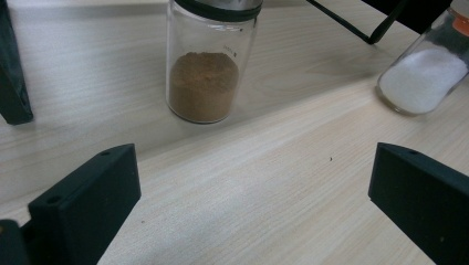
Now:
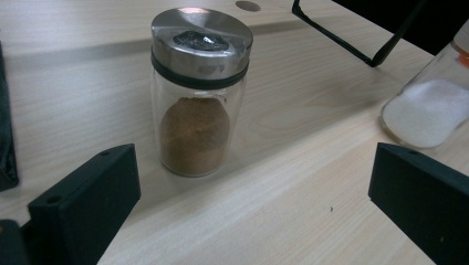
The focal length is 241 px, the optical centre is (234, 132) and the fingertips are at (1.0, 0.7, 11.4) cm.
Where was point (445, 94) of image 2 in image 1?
[438, 61]
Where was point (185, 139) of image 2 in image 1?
[195, 84]
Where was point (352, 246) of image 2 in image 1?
[349, 190]
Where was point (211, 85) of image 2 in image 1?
[228, 16]
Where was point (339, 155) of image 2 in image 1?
[338, 115]
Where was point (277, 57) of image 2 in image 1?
[280, 29]
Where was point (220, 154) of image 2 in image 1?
[229, 100]
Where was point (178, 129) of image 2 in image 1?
[189, 75]
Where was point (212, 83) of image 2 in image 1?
[230, 14]
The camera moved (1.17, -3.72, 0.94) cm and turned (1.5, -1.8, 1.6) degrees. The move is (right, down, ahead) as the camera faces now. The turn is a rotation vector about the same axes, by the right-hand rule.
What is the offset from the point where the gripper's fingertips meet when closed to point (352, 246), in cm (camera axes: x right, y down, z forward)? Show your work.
Match in image 1: (349, 190)
Lens distortion: small
With the camera's turn undone = (349, 190) rotated by (-1.5, 1.8, -1.6) degrees = (361, 194)
Disparity in y = 194 − 246 = -52 px
Pixels from centre = 194 − 132 = 62 px
Depth = (focal length × move down − pixels from centre × move ahead) ÷ disparity = (241 × (-3.72) − 62 × 0.94) ÷ (-52) = (-896.52 − 58.28) ÷ (-52) = -954.8 ÷ (-52) = 18.4 cm
Right of the camera = (x − centre x) × depth ÷ focal length = (352 − 234) × 18.4 ÷ 241 = 9.0 cm
Down from the camera = (y − centre y) × depth ÷ focal length = (246 − 132) × 18.4 ÷ 241 = 8.7 cm
From the fingertips = (right, down, depth) − fingertips = (9.0, 8.7, 18.4) − (1.0, 0.7, 11.4) = (8.0, 8.0, 7.0) cm
Is that point where the fingertips would close? no
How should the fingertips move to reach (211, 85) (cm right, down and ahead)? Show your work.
Match in image 1: (228, 16)
Lens distortion: small
With the camera's turn undone = (228, 16) rotated by (-1.5, 1.8, -1.6) degrees = (232, 24)
Disparity in y = 24 − 85 = -61 px
Pixels from centre = 24 − 132 = -108 px
Depth = (focal length × move down − pixels from centre × move ahead) ÷ disparity = (241 × (-3.72) − (-108) × 0.94) ÷ (-61) = (-896.52 − (-101.52)) ÷ (-61) = -795 ÷ (-61) = 13.0 cm
Right of the camera = (x − centre x) × depth ÷ focal length = (211 − 234) × 13.0 ÷ 241 = -1.2 cm
Down from the camera = (y − centre y) × depth ÷ focal length = (85 − 132) × 13.0 ÷ 241 = -2.5 cm
From the fingertips = (right, down, depth) − fingertips = (-1.2, -2.5, 13.0) − (1.0, 0.7, 11.4) = (-2.2, -3.2, 1.6) cm
Is that point where the fingertips would close? no
